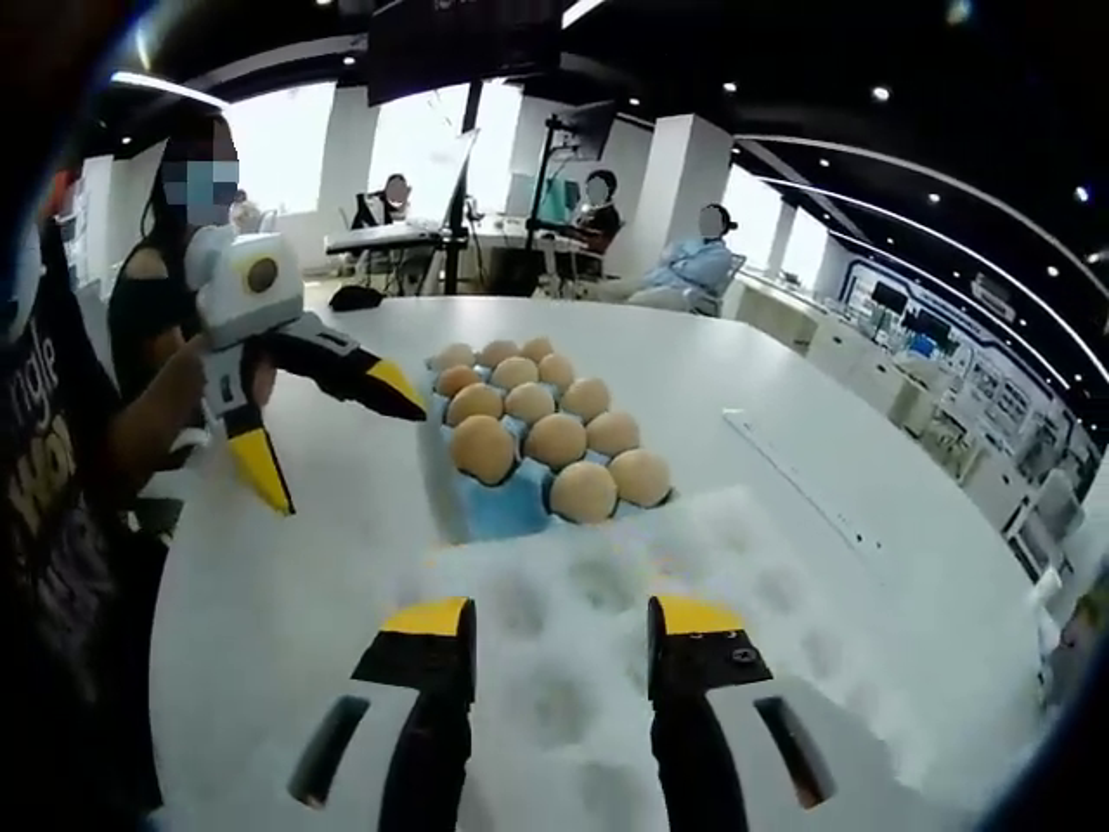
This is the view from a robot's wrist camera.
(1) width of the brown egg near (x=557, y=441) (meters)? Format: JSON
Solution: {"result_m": 0.040}
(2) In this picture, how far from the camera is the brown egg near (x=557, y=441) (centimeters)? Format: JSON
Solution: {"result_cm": 24.9}
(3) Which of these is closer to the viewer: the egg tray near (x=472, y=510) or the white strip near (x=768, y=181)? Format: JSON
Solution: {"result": "egg tray"}
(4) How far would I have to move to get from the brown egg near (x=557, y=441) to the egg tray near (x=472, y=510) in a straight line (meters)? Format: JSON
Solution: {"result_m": 0.076}
